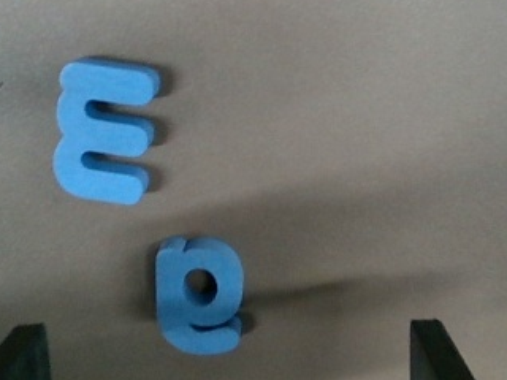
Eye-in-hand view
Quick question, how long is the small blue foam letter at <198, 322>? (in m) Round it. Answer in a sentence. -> The estimate for the length of the small blue foam letter at <198, 322> is 0.03 metres.
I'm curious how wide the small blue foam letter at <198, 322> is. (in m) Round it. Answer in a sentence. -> The width of the small blue foam letter at <198, 322> is 0.02 metres.
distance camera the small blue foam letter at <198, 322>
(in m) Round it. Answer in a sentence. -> The distance from the camera to the small blue foam letter at <198, 322> is 0.17 metres.
